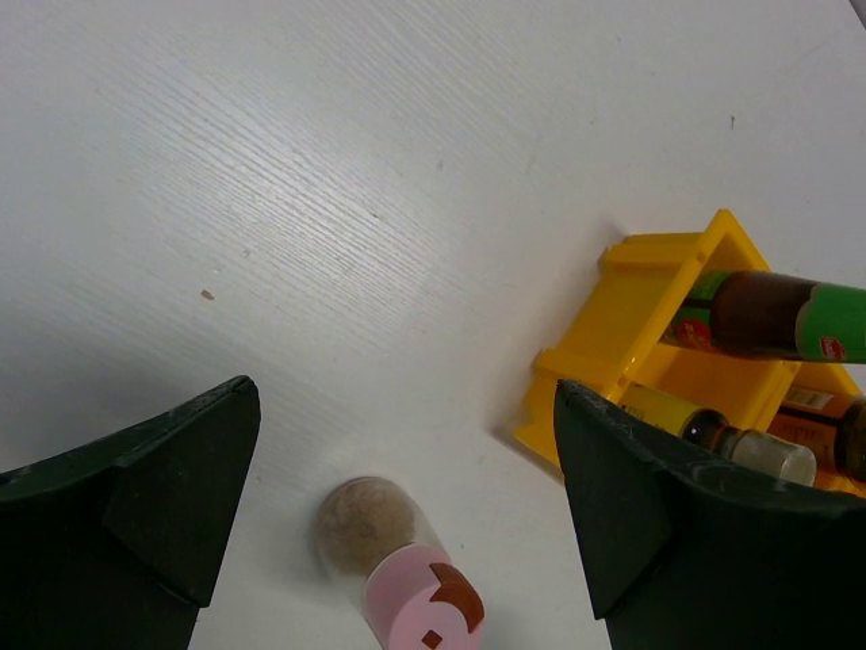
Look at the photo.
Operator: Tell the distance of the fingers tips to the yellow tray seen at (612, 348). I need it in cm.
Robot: It measures 20.0 cm.
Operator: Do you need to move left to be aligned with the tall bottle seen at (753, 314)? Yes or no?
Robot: No.
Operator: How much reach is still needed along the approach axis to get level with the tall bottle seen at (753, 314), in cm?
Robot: Roughly 10.6 cm ahead of the tips.
